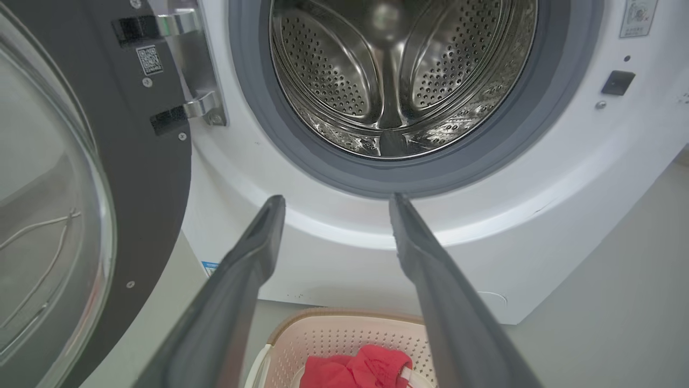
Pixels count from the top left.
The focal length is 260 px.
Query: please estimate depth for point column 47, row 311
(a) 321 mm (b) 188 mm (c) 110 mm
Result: (b) 188 mm
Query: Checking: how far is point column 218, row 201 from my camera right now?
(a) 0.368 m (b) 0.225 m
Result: (a) 0.368 m
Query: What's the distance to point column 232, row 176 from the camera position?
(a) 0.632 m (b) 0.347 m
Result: (b) 0.347 m
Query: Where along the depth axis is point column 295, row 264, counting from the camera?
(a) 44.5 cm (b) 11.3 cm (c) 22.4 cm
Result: (a) 44.5 cm
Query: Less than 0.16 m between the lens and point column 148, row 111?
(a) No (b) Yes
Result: (a) No
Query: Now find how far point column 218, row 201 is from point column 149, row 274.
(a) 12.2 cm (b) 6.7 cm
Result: (a) 12.2 cm
